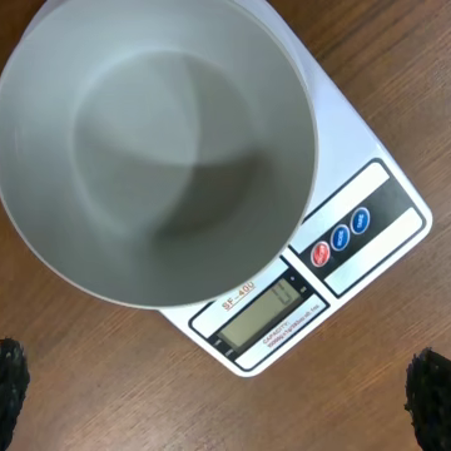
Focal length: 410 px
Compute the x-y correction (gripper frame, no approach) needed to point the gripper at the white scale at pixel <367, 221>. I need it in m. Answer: Right: 0.081 m, down: 0.026 m
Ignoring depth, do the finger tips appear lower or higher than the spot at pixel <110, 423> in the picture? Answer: Higher
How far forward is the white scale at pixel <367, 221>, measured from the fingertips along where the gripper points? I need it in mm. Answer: Approximately 136 mm
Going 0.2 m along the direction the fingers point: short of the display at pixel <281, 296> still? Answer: No
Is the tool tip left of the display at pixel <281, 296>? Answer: Yes
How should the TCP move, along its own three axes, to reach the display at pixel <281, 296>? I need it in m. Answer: Right: 0.033 m, down: 0.070 m, forward: 0.126 m
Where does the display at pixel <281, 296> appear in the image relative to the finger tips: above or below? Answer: Above
